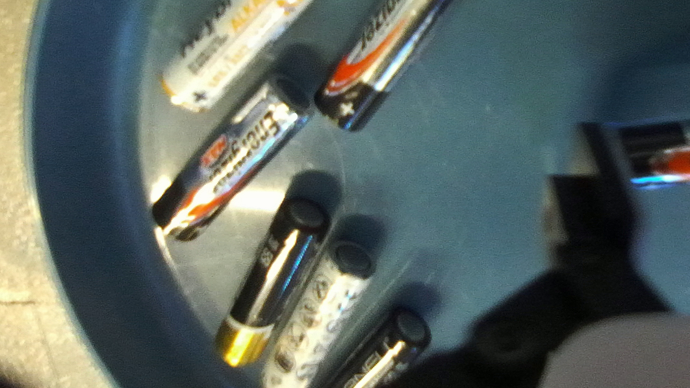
For this image, determine the depth of the blue tray at (80, 82). Answer in a sentence. The blue tray at (80, 82) sits about 16.4 cm away.
How far is the point at (94, 127) from where the picture was taken? Answer in a sentence. It's 17.3 cm away.
Depth to the point at (388, 178), please. Tell me briefly. Estimated at 17.9 cm.
How far is the point at (149, 216) from where the picture was taken? Tell me briefly. 19.1 cm.
What distance is the point at (540, 169) from the camera at? Answer in a sentence. That's 17.1 cm.
which is nearer, the point at (573, 237) or the point at (683, 36)
Answer in a sentence. It's the point at (573, 237).
Find the distance between the point at (94, 127) and the blue tray at (80, 82). Tell me briefly. roughly 1.3 cm
